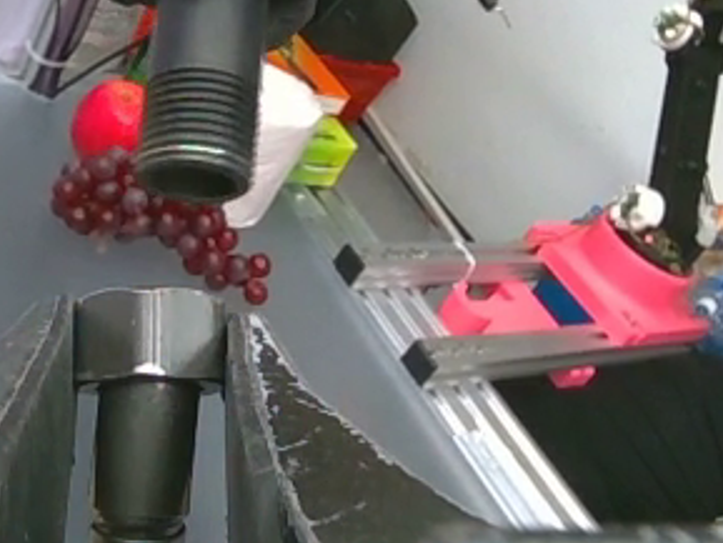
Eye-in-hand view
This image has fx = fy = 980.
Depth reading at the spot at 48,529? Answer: 108 mm
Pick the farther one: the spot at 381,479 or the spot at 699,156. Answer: The spot at 699,156
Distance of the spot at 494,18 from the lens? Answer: 2658 mm
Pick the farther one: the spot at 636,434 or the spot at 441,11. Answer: The spot at 441,11
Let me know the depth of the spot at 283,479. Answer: 85 mm
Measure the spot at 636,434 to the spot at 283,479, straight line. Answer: 1040 mm
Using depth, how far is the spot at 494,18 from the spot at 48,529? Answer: 2675 mm
